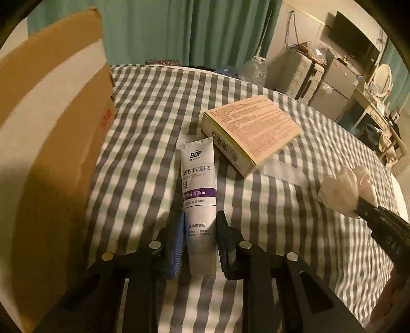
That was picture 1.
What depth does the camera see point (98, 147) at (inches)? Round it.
The depth is 5 inches.
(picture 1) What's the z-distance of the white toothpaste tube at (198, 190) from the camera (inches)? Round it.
I'd estimate 5 inches.
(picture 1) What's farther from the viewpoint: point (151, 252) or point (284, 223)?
Point (284, 223).
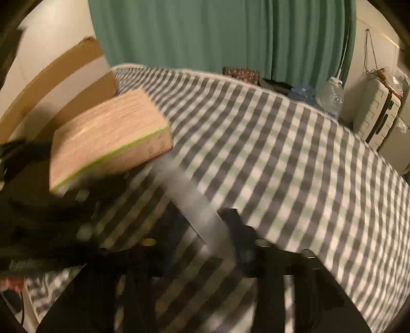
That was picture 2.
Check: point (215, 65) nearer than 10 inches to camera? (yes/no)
no
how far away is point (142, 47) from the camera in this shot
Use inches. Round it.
About 20 inches from the camera.
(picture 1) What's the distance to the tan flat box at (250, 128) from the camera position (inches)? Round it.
It's roughly 5 inches from the lens.
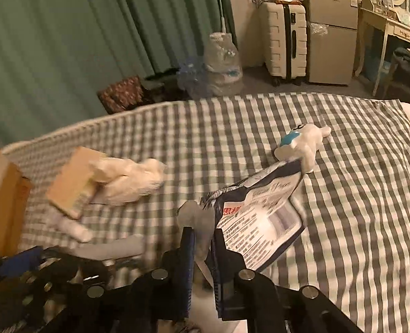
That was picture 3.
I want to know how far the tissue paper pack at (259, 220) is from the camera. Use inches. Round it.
Maybe 6 inches.
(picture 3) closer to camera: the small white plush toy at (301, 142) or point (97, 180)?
That's the small white plush toy at (301, 142).
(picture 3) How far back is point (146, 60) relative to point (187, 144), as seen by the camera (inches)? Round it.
53 inches farther.
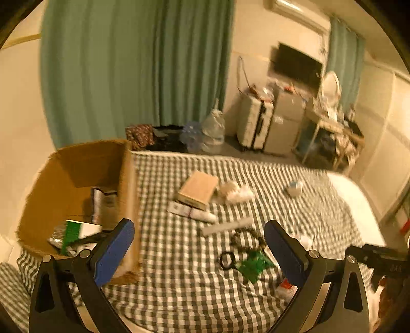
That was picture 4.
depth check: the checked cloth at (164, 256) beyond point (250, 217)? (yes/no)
no
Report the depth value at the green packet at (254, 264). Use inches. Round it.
Around 10 inches.
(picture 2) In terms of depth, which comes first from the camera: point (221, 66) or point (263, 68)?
The closer one is point (221, 66).
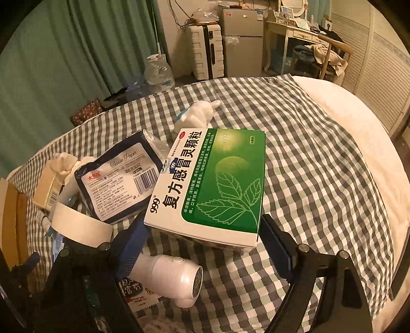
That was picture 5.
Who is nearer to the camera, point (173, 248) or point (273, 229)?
Point (273, 229) is closer to the camera.
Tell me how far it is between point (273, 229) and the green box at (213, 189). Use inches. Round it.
I get 2 inches.
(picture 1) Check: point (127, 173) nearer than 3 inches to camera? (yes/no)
no
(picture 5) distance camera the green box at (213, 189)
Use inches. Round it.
Somewhere near 4 inches.
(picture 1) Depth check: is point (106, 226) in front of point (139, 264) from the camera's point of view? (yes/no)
no
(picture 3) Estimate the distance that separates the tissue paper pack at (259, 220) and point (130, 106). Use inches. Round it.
Roughly 54 inches in a straight line.
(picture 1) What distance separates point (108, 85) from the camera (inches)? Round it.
Point (108, 85) sits about 5 inches away.
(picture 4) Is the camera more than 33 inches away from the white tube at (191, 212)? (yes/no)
no
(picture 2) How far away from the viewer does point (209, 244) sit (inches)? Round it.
Point (209, 244) sits about 4 inches away.
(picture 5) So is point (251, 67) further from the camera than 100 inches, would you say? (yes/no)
no
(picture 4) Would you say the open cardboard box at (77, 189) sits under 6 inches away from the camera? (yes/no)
no
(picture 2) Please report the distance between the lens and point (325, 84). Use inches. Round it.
Maybe 40 inches.
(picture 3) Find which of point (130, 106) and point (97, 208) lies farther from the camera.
Probably point (130, 106).
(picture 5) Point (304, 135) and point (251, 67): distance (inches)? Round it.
About 56 inches apart.
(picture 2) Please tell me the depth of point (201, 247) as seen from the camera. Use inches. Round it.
About 4 inches from the camera.
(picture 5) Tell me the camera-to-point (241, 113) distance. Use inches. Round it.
Depth: 9 inches.
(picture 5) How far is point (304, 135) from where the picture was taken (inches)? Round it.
Its depth is about 8 inches.
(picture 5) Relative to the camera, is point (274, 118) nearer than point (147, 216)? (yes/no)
no
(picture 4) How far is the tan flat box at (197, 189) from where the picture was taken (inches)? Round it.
It's roughly 15 inches from the lens.
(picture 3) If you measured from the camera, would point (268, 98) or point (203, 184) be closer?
Point (203, 184) is the nearer one.
